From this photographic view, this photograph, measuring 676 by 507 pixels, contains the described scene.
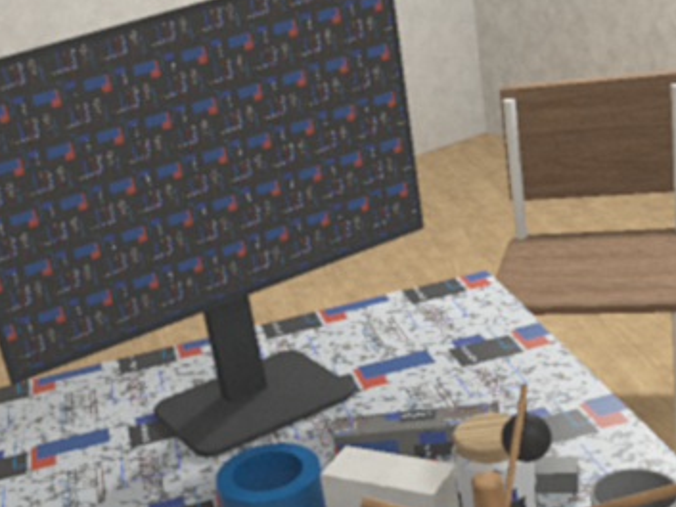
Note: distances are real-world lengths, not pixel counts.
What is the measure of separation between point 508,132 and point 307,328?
1.398m

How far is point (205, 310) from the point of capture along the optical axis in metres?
1.358

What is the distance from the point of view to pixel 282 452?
1.221 metres

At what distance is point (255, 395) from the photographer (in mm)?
1429

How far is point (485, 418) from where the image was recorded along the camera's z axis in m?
1.041

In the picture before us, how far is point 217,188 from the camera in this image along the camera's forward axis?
4.350 feet

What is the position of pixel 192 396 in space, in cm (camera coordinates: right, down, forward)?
(-18.6, 18.4, 144.9)

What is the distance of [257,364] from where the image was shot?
1.426 metres

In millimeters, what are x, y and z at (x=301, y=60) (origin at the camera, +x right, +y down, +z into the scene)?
(-43, -223, 1343)

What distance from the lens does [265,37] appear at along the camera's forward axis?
51.64 inches

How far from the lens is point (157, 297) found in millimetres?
1319

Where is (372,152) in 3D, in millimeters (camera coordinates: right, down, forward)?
(41, -124, 1426)

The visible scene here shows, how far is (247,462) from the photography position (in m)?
1.219
